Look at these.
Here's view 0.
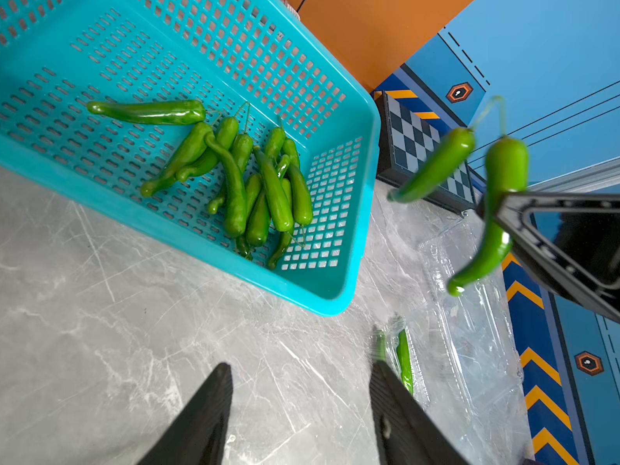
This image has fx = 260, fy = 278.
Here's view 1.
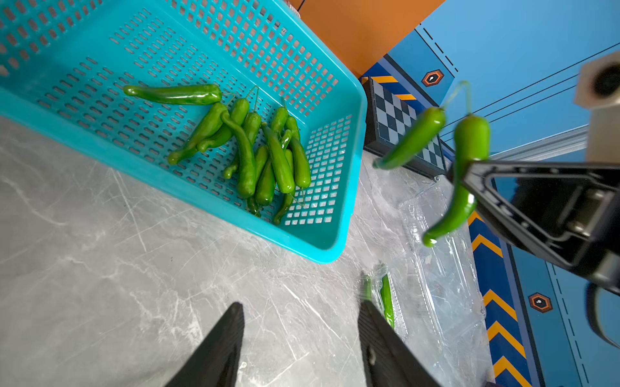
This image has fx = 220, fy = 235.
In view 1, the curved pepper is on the left.
